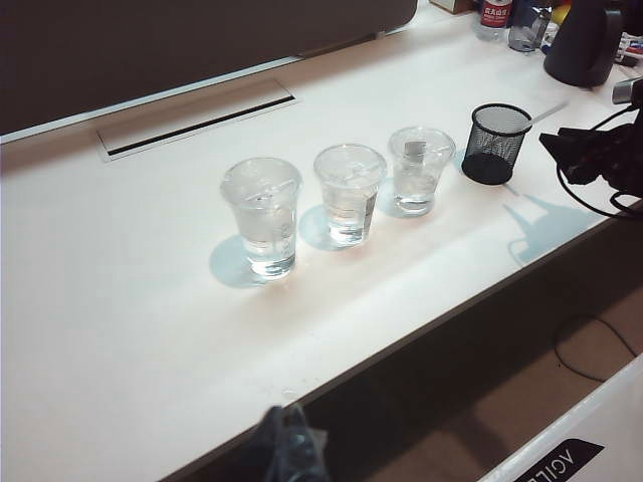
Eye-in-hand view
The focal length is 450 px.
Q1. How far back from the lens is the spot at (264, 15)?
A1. 928 millimeters

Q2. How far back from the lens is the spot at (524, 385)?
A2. 1460 millimeters

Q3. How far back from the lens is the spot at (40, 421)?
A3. 492 millimeters

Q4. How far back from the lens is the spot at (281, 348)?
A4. 553 millimeters

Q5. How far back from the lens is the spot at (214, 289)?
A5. 613 millimeters

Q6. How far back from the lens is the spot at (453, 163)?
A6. 802 millimeters

